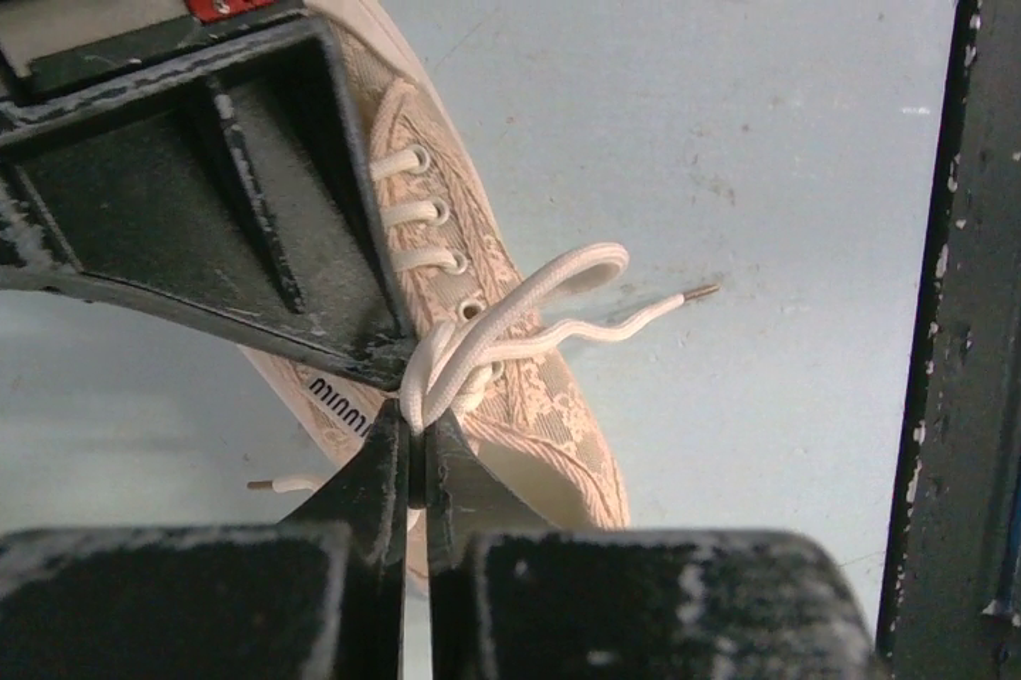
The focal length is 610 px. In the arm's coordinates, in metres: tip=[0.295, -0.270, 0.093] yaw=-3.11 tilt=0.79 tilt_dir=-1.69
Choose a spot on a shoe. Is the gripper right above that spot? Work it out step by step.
Shoe: pixel (529, 428)
Where the gripper would land: (390, 366)
Gap right in the image ≈ 0.032 m
Gap up in the image ≈ -0.008 m
Image right, in the arm's axes = (cos(yaw), sin(yaw)) = (cos(-3.11), sin(-3.11)) = (-1.000, -0.032)
Image up, in the arm's axes = (-sin(yaw), cos(yaw)) = (0.032, -1.000)
Move = gap right × image right + gap up × image up = 0.032 × (-1.000, -0.032) + (-0.008) × (0.032, -1.000) = (-0.032, 0.007) m
Goal = tip + move = (0.295, -0.270) + (-0.032, 0.007) = (0.263, -0.263) m
Distance to move = √((-0.032)² + 0.007²) = 0.033 m
Lined up (within 0.02 m)? 0.033 ≥ 0.02, so no
